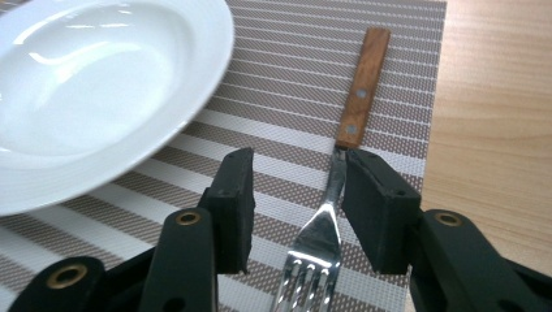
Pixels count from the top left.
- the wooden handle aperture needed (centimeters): 1.4
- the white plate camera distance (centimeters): 20.5
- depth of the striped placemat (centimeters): 18.2
